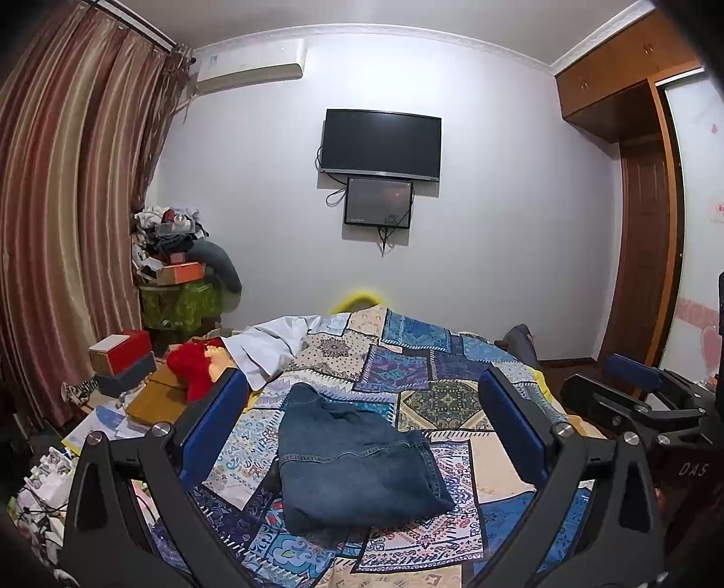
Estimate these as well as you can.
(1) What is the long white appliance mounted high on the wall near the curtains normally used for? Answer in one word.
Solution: Cooling
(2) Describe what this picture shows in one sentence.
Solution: A cluttered bedroom is seen past dark gripper arms, with folded jeans on a patchwork-patterned bed and two screens mounted on the far wall.
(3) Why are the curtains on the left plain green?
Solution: They aren't; they're striped reddish-brown and beige.
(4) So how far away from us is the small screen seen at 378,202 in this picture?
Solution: 5 feet
